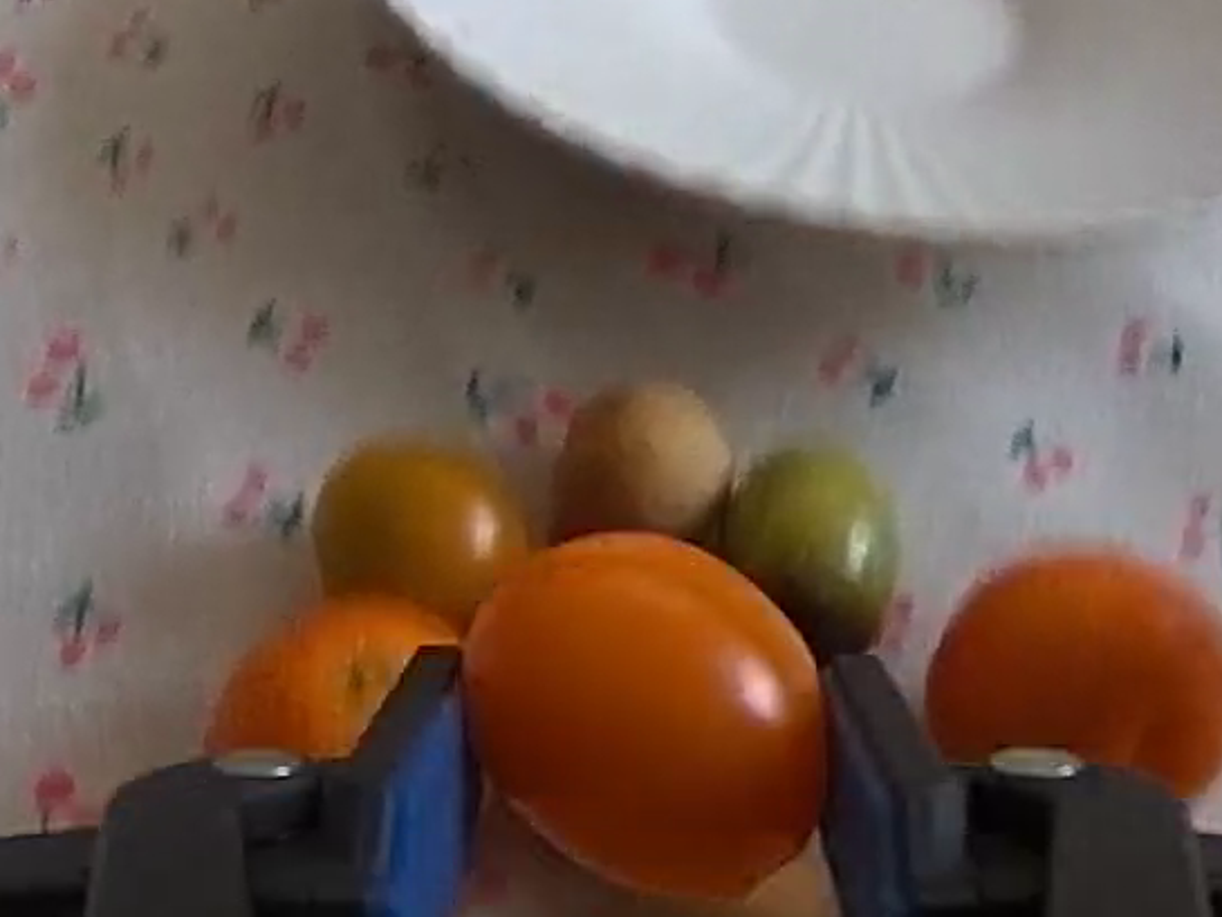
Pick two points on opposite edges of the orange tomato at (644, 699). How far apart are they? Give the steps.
Physical span ≈ 3.2 cm
Edge pixels: (644, 532), (644, 897)
Span in the image = 897 - 532 = 365 px
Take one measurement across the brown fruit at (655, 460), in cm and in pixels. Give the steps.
Physical span ≈ 2.7 cm
Edge pixels: (552, 464), (734, 458)
Span in the image = sqrt((734 - 552)^2 + (464 - 458)^2) = 182 px
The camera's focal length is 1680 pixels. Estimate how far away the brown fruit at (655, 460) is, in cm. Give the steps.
Distance from the camera = focal length * physical span / span in the image = 1680 * 2.7 / 182 = 24.9 cm
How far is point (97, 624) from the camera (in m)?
0.238
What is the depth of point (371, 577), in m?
0.228
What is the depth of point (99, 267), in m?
0.286
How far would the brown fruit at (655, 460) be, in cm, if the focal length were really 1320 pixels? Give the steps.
Distance from the camera = focal length * physical span / span in the image = 1320 * 2.7 / 182 = 19.6 cm
